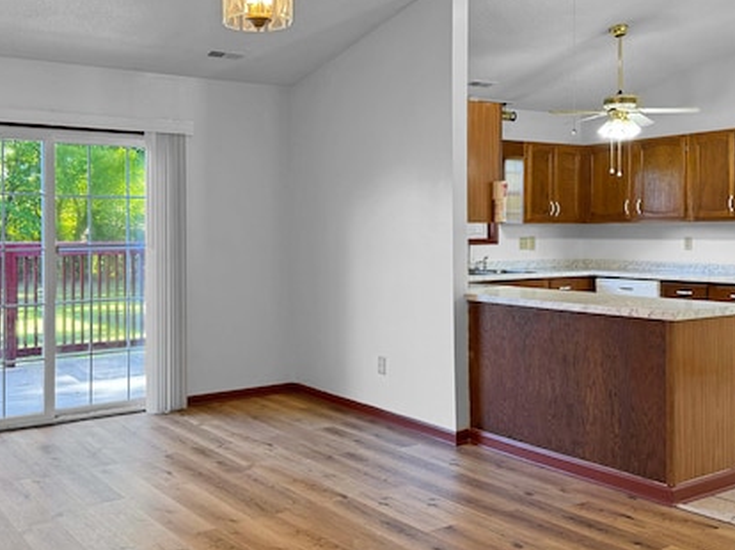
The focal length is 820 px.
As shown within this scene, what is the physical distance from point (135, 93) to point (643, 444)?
3948 millimetres

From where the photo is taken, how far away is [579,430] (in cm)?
442

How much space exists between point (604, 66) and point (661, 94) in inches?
35.0

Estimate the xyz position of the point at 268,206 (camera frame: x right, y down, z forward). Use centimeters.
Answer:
(-78, -54, 638)

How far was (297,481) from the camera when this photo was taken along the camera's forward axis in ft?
14.0

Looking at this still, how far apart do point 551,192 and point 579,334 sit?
346 cm

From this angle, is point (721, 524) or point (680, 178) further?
point (680, 178)

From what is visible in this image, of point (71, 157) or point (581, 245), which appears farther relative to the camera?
point (581, 245)

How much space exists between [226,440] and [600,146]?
4713 mm

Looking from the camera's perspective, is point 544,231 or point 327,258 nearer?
point 327,258

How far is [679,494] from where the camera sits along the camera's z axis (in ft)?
13.1

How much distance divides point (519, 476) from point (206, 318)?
2.68m

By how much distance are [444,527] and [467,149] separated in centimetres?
234

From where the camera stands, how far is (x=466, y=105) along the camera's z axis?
4.96 metres

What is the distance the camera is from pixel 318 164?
6.15 meters

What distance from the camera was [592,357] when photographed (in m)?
4.34

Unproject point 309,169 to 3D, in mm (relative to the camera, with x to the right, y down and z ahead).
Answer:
(-445, -812, 6259)

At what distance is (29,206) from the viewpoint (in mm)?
5247

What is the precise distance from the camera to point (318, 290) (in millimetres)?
6205

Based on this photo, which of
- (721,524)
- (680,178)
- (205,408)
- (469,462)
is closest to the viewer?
(721,524)

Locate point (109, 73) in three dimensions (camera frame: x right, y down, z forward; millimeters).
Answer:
(-1790, -1397, 5526)

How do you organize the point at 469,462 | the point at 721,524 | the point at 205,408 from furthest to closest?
the point at 205,408
the point at 469,462
the point at 721,524

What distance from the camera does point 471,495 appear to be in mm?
4099
